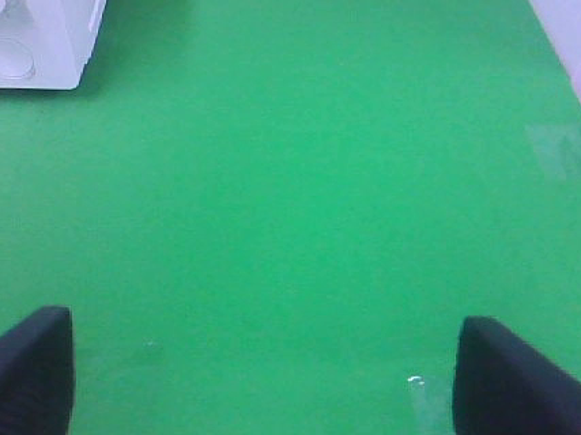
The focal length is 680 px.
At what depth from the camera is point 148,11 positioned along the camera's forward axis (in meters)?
0.576

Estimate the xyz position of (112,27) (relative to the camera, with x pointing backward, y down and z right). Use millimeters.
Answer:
(-559, -159, -149)

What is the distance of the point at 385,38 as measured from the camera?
56.2cm

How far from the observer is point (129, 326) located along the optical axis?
38.5cm

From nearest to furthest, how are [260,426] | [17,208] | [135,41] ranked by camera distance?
[260,426] → [17,208] → [135,41]

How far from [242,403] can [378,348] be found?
3.16 inches

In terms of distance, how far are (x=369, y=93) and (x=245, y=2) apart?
155mm

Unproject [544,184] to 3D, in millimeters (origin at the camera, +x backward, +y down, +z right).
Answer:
(-463, -23, 171)

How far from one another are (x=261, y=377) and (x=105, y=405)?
82 millimetres

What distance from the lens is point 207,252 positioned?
41.8cm

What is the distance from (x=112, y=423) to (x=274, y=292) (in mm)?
113

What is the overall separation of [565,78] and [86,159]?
14.49 inches

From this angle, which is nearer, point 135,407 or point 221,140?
point 135,407

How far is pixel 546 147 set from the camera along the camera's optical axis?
485mm

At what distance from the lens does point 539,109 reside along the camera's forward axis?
1.677 ft

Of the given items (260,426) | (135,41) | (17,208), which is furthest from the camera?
(135,41)

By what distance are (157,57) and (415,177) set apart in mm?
228

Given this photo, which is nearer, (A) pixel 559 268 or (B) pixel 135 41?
(A) pixel 559 268

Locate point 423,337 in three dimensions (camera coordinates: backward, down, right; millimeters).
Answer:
(-386, 67, 74)

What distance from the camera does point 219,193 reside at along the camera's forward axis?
1.470 ft

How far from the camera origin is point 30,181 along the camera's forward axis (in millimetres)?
449

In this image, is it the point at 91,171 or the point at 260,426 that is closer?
the point at 260,426

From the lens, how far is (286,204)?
444 millimetres
